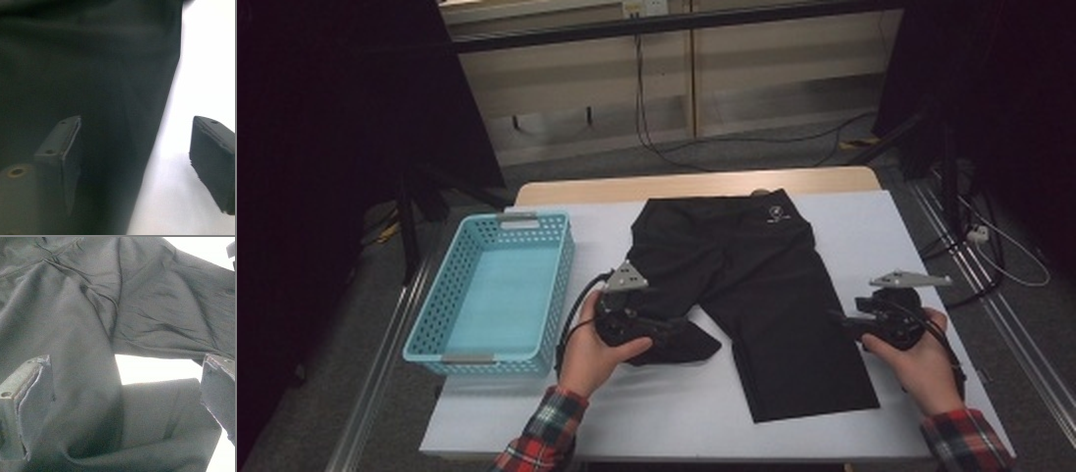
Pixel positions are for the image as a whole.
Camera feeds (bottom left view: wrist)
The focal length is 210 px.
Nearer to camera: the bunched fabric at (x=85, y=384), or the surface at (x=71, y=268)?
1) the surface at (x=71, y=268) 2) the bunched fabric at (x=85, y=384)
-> 2
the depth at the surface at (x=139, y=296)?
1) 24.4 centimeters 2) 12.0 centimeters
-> 1
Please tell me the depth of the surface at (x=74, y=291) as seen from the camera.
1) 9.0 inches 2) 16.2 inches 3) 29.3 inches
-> 1
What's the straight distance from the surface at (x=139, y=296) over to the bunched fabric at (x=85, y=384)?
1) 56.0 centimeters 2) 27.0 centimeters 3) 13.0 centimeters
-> 3
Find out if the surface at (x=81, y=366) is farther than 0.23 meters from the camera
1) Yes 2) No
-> 2
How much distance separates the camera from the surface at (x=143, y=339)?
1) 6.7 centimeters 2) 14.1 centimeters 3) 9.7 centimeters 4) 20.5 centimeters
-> 4
